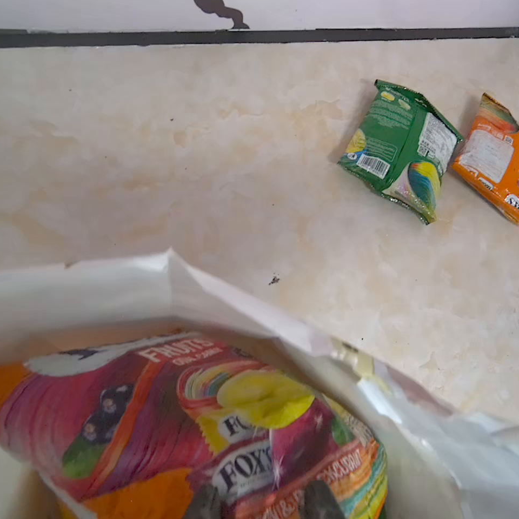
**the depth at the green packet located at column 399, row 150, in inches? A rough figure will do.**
17 inches.

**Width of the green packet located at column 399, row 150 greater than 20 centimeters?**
No.

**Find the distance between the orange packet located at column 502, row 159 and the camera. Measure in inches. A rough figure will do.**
19 inches.

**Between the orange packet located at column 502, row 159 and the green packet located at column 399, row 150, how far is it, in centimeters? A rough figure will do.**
16 centimeters.

